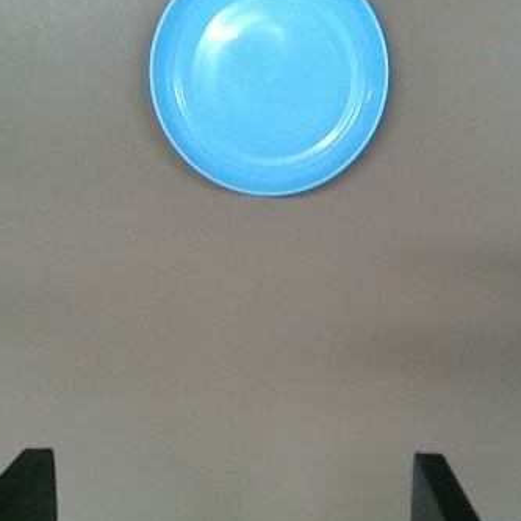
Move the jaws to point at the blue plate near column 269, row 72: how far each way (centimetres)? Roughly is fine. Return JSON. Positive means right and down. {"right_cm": 1, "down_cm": -16}
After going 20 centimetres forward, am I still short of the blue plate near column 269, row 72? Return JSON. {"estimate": true}
